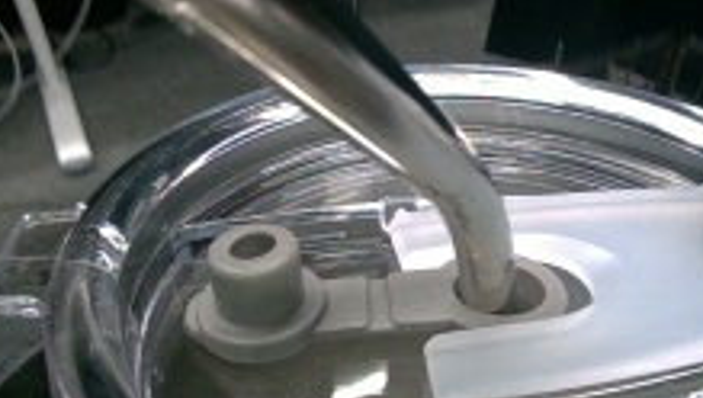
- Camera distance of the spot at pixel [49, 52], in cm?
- About 173.0cm
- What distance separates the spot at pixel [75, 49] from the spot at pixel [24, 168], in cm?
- About 51.8cm
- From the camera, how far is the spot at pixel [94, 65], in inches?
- About 75.2in
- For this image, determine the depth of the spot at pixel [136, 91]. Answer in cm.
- About 181.2cm
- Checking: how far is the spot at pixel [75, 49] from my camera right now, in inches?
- About 77.8in
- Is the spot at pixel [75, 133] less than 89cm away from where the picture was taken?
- Nope
